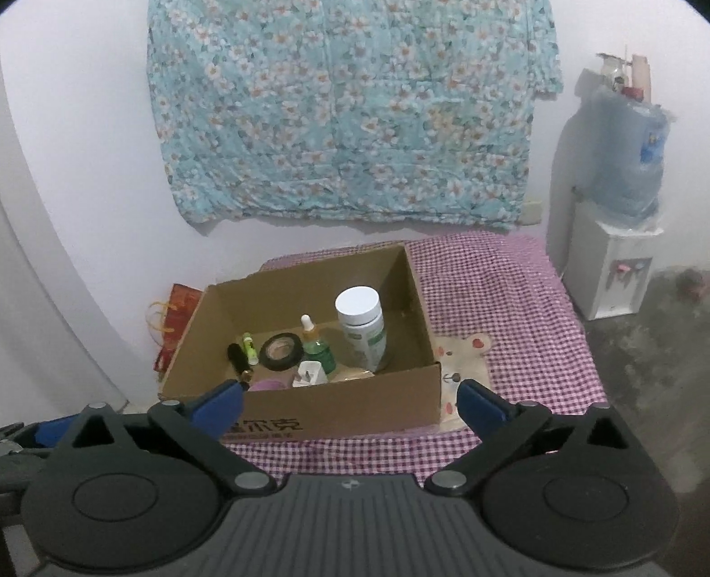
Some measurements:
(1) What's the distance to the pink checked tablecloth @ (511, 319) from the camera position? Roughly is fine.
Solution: 45cm
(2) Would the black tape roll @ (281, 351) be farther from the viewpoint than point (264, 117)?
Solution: no
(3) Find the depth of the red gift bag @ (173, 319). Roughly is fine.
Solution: 88cm
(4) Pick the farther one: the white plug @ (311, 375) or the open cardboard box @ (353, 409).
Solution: the white plug
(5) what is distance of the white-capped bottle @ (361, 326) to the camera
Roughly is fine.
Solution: 37cm
